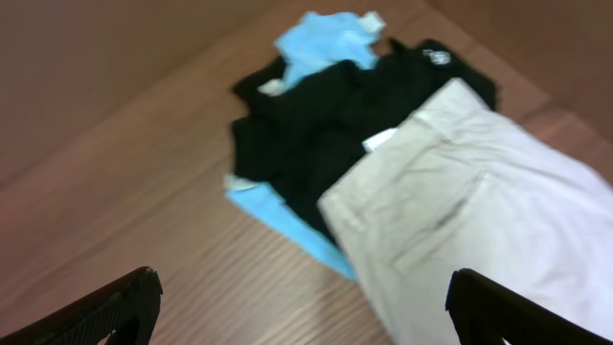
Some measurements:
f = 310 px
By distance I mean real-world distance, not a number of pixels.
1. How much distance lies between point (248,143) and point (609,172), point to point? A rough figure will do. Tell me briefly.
It comes to 42 cm.
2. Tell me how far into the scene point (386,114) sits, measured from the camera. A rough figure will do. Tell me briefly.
Close to 35 cm.
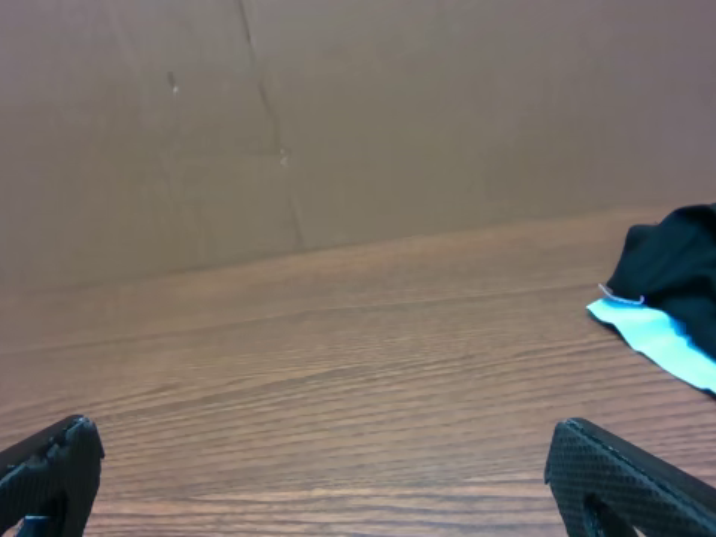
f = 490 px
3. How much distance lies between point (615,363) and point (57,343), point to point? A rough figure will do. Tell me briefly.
It comes to 56 cm.
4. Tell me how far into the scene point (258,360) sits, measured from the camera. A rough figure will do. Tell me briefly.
Close to 44 cm.
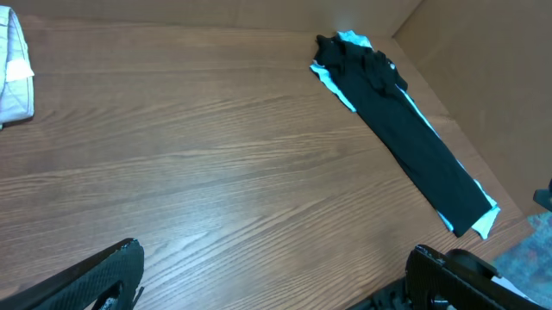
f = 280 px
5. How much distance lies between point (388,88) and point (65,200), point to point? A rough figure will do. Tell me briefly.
It comes to 83 cm.
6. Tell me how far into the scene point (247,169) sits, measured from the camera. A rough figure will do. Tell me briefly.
Close to 57 cm.
